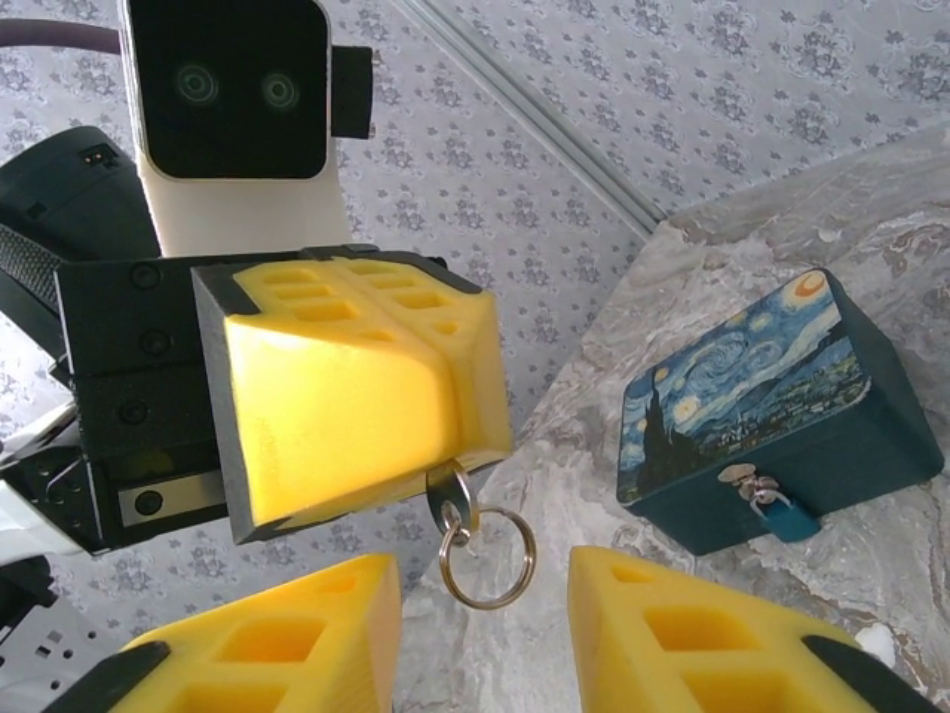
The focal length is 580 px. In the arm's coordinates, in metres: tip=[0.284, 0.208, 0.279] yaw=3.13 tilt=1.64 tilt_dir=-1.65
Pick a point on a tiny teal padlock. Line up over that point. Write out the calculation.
Tiny teal padlock: at (781, 513)
Spot straight below the gripper: (484, 576)
Error right in the picture: about 0.017 m
Error up in the picture: about 0.213 m
Picture right, in the arm's axes = (cos(yaw), sin(yaw)) = (cos(3.13), sin(3.13)) = (-1.000, 0.012)
Picture up, in the arm's axes = (-sin(yaw), cos(yaw)) = (-0.012, -1.000)
Move = error right * picture right + error up * picture up = 0.017 * (-1.000, 0.012) + 0.213 * (-0.012, -1.000) = (-0.020, -0.213) m
Goal = tip + move = (0.284, 0.208) + (-0.020, -0.213) = (0.264, -0.005) m
Length of the move = sqrt((-0.020)^2 + (-0.213)^2) = 0.214 m
Lined up to begin with (within 0.02 m)? 0.214 >= 0.02, so no
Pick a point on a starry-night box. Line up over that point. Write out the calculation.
Starry-night box: at (756, 395)
Spot straight below the gripper: (484, 576)
Error right in the picture: about 0.054 m
Error up in the picture: about 0.240 m
Picture right, in the arm's axes = (cos(yaw), sin(yaw)) = (cos(3.13), sin(3.13)) = (-1.000, 0.012)
Picture up, in the arm's axes = (-sin(yaw), cos(yaw)) = (-0.012, -1.000)
Move = error right * picture right + error up * picture up = 0.054 * (-1.000, 0.012) + 0.240 * (-0.012, -1.000) = (-0.057, -0.239) m
Goal = tip + move = (0.284, 0.208) + (-0.057, -0.239) = (0.227, -0.031) m
Length of the move = sqrt((-0.057)^2 + (-0.239)^2) = 0.246 m
Lined up to begin with (within 0.02 m)? 0.246 >= 0.02, so no
